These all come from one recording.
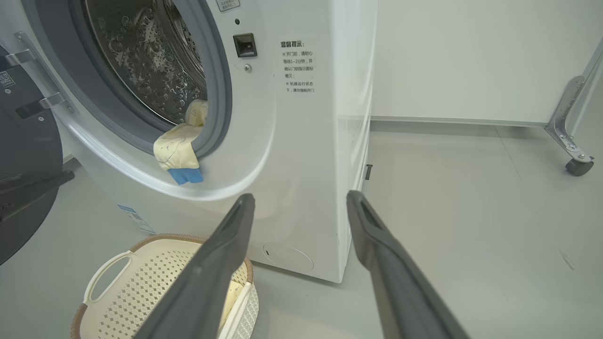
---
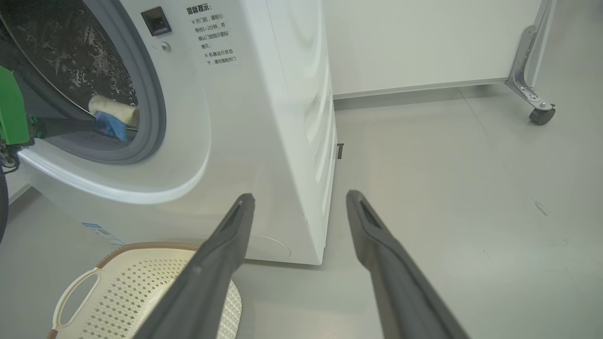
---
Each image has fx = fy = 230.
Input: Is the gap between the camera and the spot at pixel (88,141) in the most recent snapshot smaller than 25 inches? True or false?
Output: True
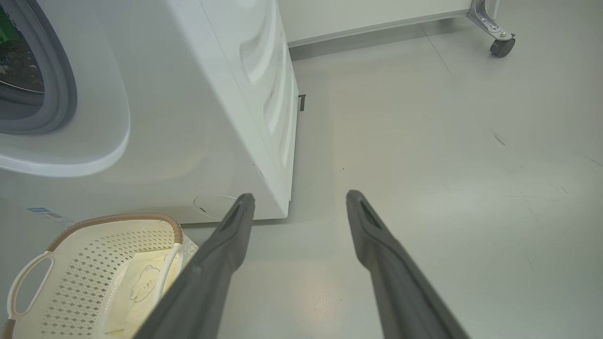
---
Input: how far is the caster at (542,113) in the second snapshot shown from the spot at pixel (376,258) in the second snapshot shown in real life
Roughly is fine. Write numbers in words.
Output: Thirty-five inches
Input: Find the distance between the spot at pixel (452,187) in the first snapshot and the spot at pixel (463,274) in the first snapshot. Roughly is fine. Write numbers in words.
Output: Eleven inches
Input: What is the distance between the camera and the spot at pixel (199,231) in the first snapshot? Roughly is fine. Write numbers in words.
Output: Twenty inches
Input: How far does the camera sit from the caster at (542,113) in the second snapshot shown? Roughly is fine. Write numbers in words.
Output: Twenty-five inches
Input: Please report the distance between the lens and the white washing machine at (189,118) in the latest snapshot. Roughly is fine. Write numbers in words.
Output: Ten inches
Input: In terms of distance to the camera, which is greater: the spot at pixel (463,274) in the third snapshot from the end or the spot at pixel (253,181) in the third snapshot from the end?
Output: The spot at pixel (463,274) in the third snapshot from the end
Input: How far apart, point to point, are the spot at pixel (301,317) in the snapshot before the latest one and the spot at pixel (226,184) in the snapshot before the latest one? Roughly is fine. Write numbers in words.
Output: Eleven inches
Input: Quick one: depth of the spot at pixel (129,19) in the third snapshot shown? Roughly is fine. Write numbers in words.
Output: Seven inches
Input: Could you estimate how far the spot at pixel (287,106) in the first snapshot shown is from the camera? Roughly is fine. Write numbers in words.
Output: Nine inches
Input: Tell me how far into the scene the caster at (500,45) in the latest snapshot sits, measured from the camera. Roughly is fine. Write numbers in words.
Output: Twenty-five inches
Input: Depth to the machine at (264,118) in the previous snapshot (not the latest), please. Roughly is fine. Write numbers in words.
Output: Nine inches
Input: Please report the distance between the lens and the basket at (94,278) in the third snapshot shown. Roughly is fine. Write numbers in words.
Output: Seventeen inches
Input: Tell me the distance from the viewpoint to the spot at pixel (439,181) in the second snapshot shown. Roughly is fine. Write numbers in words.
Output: Twenty-three inches
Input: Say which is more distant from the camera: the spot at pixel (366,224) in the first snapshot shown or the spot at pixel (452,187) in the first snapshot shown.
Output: The spot at pixel (452,187) in the first snapshot shown
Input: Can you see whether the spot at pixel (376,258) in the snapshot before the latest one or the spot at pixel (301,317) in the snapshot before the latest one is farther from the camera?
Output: The spot at pixel (301,317) in the snapshot before the latest one
